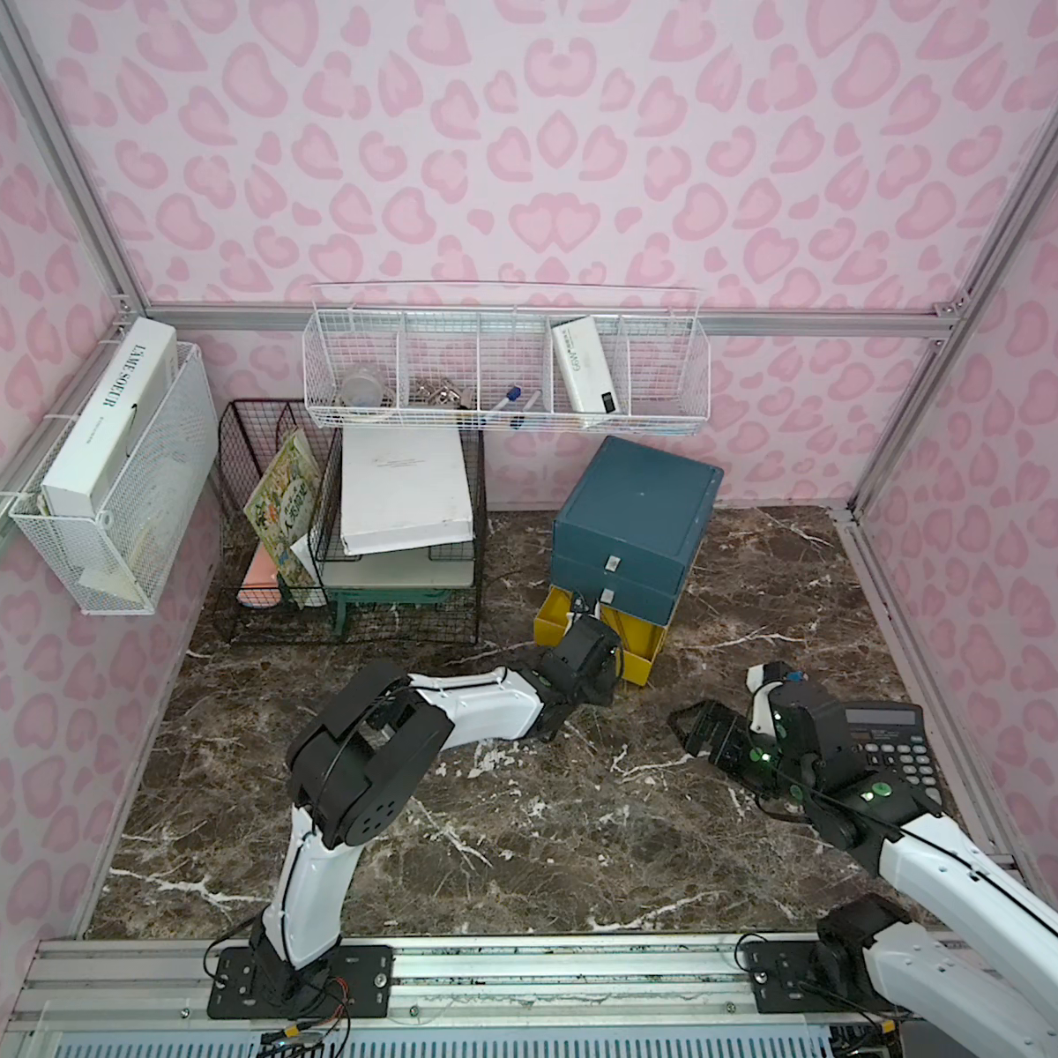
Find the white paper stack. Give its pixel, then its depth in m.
(411, 490), 0.911 m
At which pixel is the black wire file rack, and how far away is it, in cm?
(340, 533), 86.4 cm
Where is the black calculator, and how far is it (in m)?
(897, 734), 0.913 m
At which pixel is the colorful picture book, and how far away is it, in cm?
(285, 512), 101.0 cm
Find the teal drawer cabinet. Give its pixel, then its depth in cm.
(642, 513), 91.5 cm
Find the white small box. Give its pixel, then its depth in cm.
(591, 384), 93.9 cm
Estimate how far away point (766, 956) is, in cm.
75.8
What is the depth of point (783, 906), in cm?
80.2
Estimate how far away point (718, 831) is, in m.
0.86
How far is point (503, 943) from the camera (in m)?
0.78
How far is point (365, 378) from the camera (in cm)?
96.5
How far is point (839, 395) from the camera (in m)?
1.09
